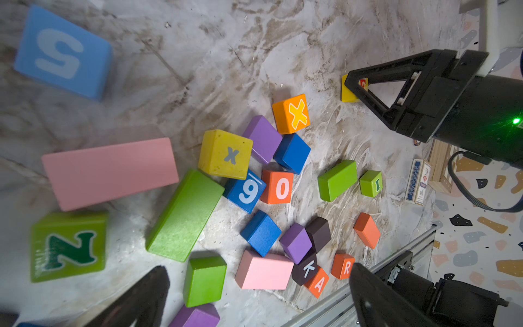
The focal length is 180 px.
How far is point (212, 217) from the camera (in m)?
0.16
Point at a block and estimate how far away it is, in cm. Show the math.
Pixel: (64, 57)
Edges: (53, 85), (75, 25)
Apparent size = √((75 − 53)² + (85 − 25)²) = 64 px
True size ≈ 3.0 cm
Distance = focal length × true size ÷ apparent size = 180 × 3.0 ÷ 64 = 8.4 cm
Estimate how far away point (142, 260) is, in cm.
13.6
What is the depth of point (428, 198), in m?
0.49
